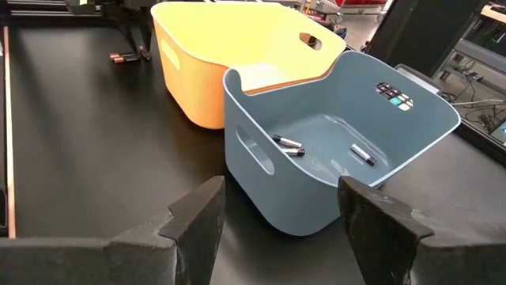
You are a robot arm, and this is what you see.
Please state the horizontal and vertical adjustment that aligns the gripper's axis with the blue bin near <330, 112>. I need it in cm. Move the gripper 12.1 cm right and 5.0 cm down.
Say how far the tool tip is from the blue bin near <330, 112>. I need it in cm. Around 36.7 cm to the blue bin near <330, 112>.
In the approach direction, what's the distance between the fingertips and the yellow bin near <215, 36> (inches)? It's 16.1 in.
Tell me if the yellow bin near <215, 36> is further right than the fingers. no
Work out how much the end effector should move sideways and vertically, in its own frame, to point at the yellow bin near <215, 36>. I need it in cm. Move 8.4 cm left and 7.6 cm up.
